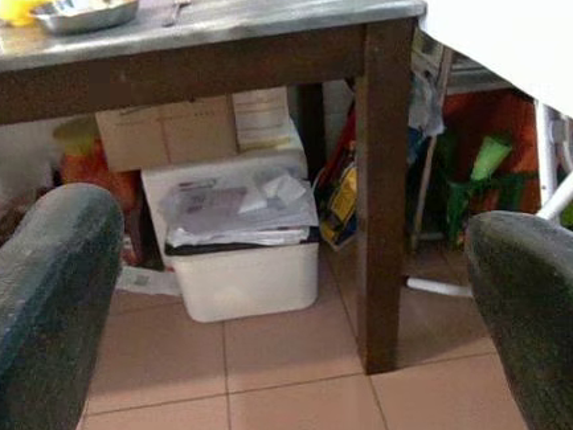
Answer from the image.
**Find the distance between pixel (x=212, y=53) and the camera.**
approx. 0.680 m

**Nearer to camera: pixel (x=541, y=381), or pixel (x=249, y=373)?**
pixel (x=541, y=381)

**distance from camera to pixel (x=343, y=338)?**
approx. 1.178 m

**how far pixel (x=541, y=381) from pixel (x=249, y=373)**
approx. 1.083 m

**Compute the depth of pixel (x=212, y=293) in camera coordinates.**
approx. 1.173 m

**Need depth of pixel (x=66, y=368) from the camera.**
approx. 0.073 m

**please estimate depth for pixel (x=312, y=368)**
approx. 1.117 m

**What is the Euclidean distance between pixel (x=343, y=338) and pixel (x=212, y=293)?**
approx. 0.298 m

